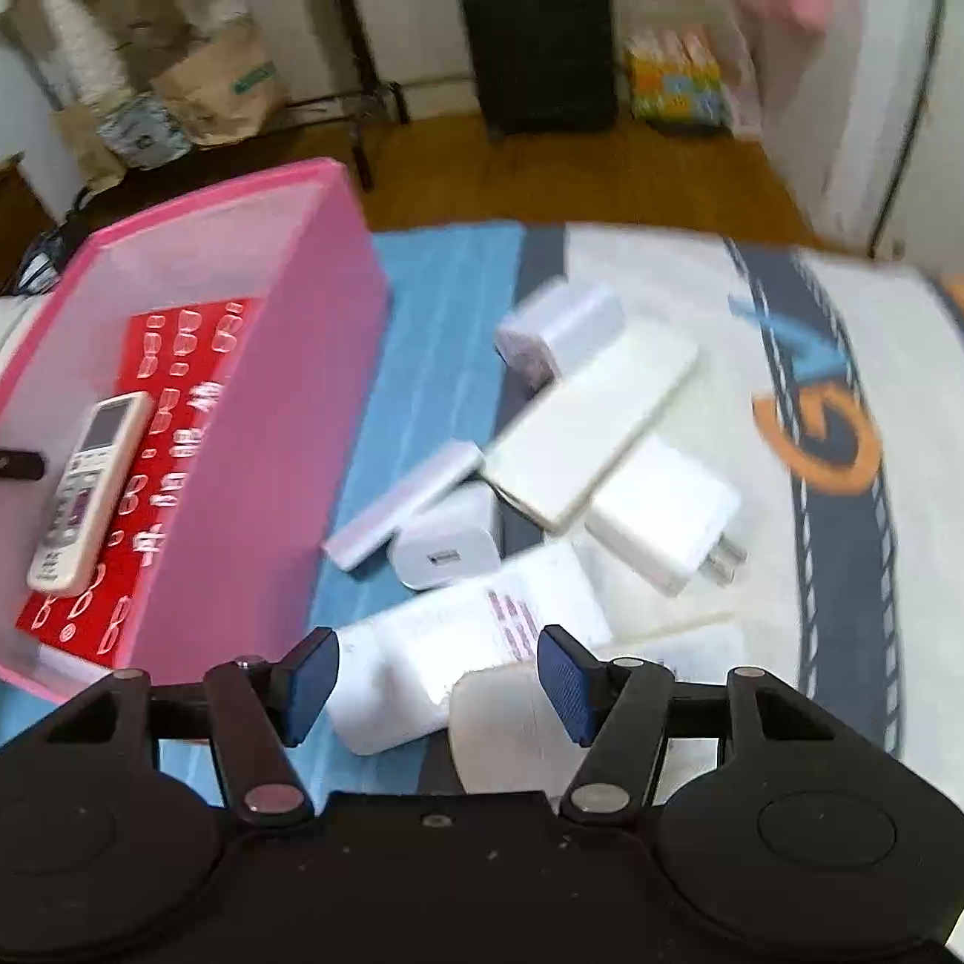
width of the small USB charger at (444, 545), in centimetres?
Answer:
4.8 centimetres
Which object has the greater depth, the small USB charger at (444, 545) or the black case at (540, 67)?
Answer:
the black case
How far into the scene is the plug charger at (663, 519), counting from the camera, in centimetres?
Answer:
21.6 centimetres
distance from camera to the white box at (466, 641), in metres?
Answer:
0.217 metres
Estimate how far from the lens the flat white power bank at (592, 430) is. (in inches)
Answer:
10.0 inches
